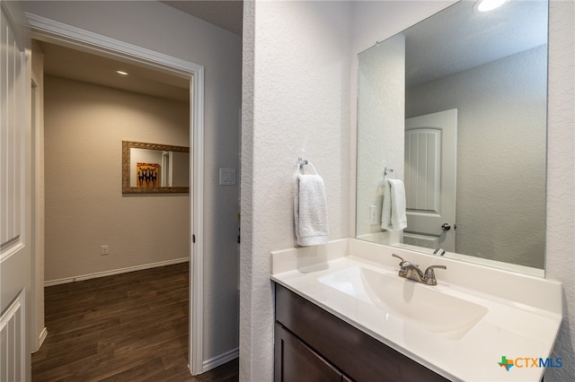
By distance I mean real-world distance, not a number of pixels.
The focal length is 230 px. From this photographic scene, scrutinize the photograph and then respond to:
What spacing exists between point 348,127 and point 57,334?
111 inches

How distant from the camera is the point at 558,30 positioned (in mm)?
754

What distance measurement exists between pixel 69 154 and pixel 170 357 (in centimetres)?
282

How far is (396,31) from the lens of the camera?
1.18 metres

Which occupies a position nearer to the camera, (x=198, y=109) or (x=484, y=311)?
(x=484, y=311)

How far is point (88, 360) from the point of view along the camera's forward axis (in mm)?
1673

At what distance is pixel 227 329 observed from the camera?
5.65ft

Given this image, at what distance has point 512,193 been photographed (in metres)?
0.86

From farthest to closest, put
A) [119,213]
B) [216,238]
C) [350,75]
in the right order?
[119,213]
[216,238]
[350,75]

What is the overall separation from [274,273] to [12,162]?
3.68ft

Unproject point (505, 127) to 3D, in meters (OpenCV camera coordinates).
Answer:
(0.83, -0.24, 0.89)

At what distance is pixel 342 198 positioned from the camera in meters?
1.34

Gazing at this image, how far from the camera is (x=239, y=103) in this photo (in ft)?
5.82

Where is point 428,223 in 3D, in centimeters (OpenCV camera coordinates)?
(67, 16, 110)

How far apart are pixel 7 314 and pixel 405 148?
179 cm

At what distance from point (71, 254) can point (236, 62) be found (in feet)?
10.4

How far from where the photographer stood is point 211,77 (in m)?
1.65

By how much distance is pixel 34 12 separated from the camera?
45.9 inches

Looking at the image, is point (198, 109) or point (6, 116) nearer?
point (6, 116)

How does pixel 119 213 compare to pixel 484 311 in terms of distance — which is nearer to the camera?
pixel 484 311

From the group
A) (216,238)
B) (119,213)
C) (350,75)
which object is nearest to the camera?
(350,75)

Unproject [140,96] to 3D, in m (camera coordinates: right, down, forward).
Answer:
(-2.16, -1.39, 3.42)

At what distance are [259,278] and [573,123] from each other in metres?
1.21
